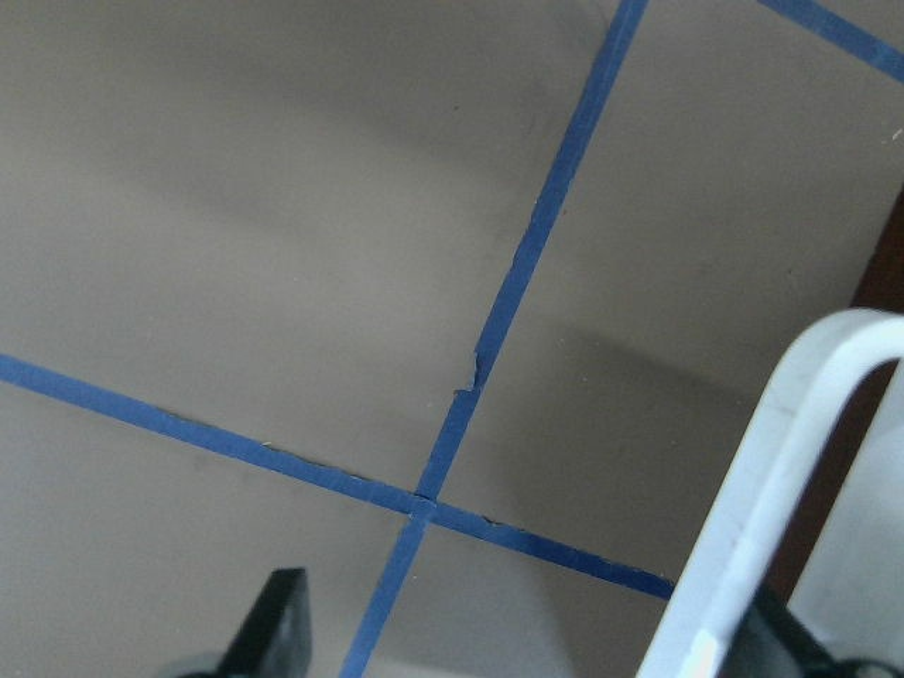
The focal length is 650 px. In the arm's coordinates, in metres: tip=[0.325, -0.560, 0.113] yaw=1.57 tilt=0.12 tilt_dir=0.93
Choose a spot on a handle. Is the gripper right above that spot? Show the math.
Handle: pixel (769, 466)
Where the gripper would land: (458, 434)
Gap right in the picture ≈ 0.056 m
Gap up in the picture ≈ 0.033 m, ignoring height (the point only appears below the landing spot because of the viewpoint)
Picture right, in the arm's axes = (cos(yaw), sin(yaw)) = (cos(1.57), sin(1.57)) = (0.001, 1.000)
Picture up, in the arm's axes = (-sin(yaw), cos(yaw)) = (-1.000, 0.001)
Move = gap right × picture right + gap up × picture up = 0.056 × (0.001, 1.000) + 0.033 × (-1.000, 0.001) = (-0.033, 0.056) m
Goal = tip + move = (0.325, -0.560) + (-0.033, 0.056) = (0.292, -0.504) m
Distance to move = √((-0.033)² + 0.056²) = 0.065 m
Lined up (within 0.02 m)? 0.065 ≥ 0.02, so no
